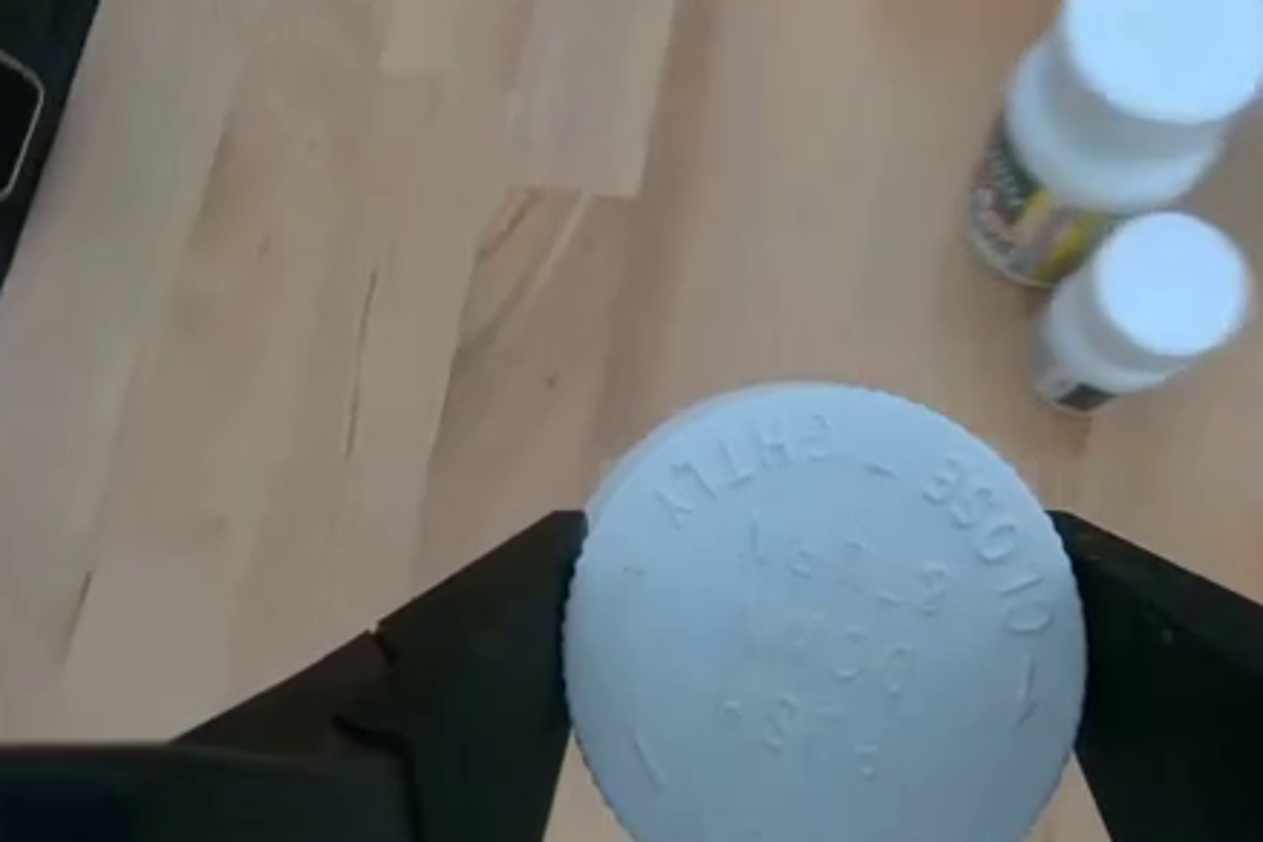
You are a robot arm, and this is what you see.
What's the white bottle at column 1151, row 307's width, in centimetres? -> 3 cm.
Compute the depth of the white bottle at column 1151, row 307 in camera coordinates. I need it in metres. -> 0.20 m.
